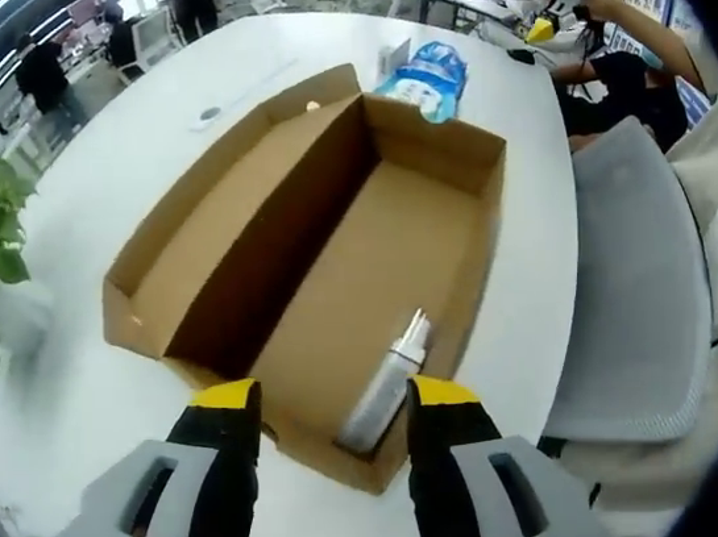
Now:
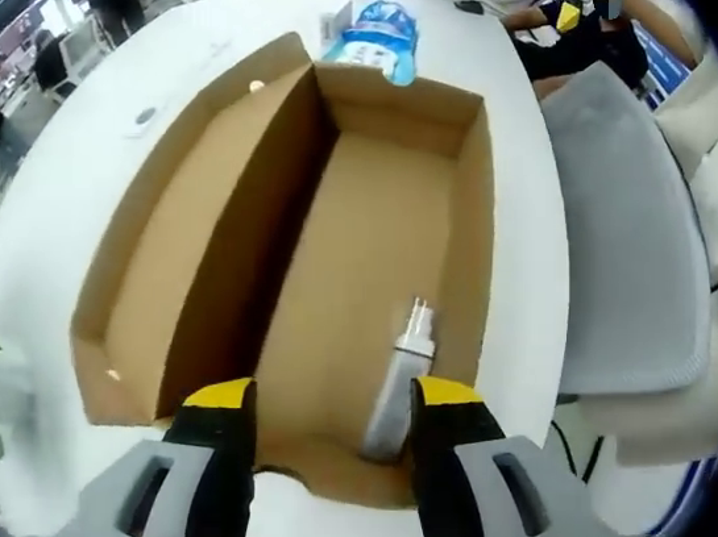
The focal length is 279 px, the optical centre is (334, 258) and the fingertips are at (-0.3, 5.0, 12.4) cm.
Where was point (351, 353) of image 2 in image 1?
[351, 350]
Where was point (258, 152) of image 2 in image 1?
[301, 164]
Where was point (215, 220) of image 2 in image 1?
[254, 210]
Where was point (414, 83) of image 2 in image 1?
[446, 122]
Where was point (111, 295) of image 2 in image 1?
[147, 261]
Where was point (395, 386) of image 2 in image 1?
[383, 385]
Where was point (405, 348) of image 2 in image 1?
[399, 352]
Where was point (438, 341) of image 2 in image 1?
[428, 351]
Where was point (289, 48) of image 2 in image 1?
[343, 77]
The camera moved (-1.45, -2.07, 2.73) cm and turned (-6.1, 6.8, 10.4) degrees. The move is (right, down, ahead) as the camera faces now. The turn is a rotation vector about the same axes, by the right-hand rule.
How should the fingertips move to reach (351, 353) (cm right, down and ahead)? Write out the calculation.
In image 1: (351, 350)
Lens distortion: small
With the camera's turn undone = (351, 350) rotated by (6.1, -6.8, -10.4) degrees = (331, 316)
Disparity in y = 316 - 353 = -37 px
Pixels from centre = 316 - 258 = 58 px
Depth = (focal length * move down - pixels from centre * move ahead) / disparity = (279 * (-2.07) - 58 * 2.73) / (-37) = (-577.53 - 158.34) / (-37) = -735.87 / (-37) = 19.9 cm
Right of the camera ≈ 1.3 cm
Down from the camera ≈ 7.1 cm
Offset = (right, down, depth) - fingertips = (1.3, 7.1, 19.9) - (-0.3, 5.0, 12.4) = (1.6, 2.1, 7.5) cm
If I closed now, would that point be between the fingertips? no
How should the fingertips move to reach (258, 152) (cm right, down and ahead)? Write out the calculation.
In image 1: (301, 164)
Lens distortion: too large to triangulate
Depth by eye ≈ 17.0 cm
Right of the camera ≈ -5.0 cm
Down from the camera ≈ -7.0 cm
Offset = (right, down, depth) - fingertips = (-5.0, -7.0, 17.0) - (-0.3, 5.0, 12.4) = (-4.7, -12.0, 4.6) cm
If I closed now, would that point be between the fingertips? no
